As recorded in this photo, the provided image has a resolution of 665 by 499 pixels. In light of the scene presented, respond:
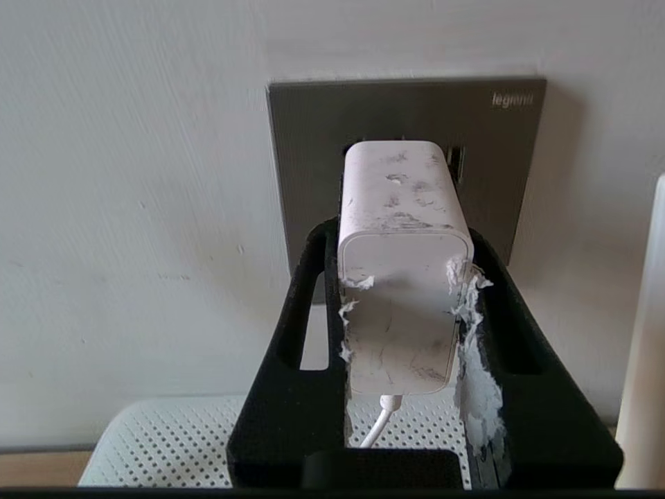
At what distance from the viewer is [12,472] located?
0.247 metres

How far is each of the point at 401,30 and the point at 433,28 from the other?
0.033 feet

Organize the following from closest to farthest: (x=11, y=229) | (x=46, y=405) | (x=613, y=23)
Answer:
(x=613, y=23)
(x=11, y=229)
(x=46, y=405)

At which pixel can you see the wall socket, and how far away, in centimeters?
(301,138), 15.2 centimeters

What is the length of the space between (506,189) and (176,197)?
125 mm

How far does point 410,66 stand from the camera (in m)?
0.145

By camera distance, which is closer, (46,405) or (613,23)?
(613,23)

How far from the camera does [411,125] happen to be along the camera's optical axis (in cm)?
14.8

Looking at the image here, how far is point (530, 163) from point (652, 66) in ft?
0.168

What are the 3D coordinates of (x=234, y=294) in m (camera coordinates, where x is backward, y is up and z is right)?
(-0.204, -0.020, -0.044)

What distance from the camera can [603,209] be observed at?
18.0cm

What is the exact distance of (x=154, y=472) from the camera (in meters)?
0.221

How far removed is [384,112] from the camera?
0.478 feet

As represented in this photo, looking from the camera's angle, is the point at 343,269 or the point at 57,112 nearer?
the point at 343,269

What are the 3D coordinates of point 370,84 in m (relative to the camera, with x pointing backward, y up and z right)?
(-0.141, 0.052, 0.012)

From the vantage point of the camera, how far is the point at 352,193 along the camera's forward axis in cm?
11.1

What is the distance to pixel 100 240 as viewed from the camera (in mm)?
188

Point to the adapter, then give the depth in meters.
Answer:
[398, 207], 0.103 meters
